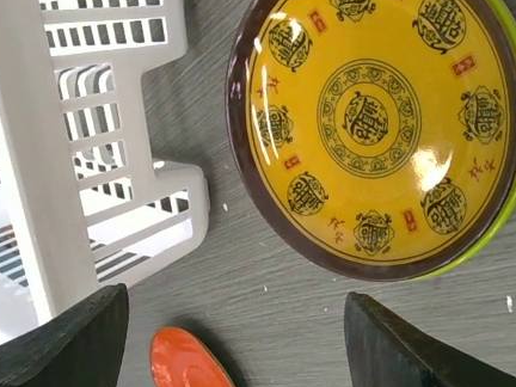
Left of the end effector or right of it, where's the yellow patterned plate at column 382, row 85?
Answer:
For the yellow patterned plate at column 382, row 85, it's right.
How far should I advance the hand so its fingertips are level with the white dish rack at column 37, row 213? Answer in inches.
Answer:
Close to 2.9 inches.
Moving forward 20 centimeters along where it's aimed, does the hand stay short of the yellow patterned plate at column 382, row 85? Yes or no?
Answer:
No
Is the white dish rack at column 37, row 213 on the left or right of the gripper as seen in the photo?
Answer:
Easy: left.
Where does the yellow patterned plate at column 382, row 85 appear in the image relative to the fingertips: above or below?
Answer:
The yellow patterned plate at column 382, row 85 appears above the fingertips in the image.
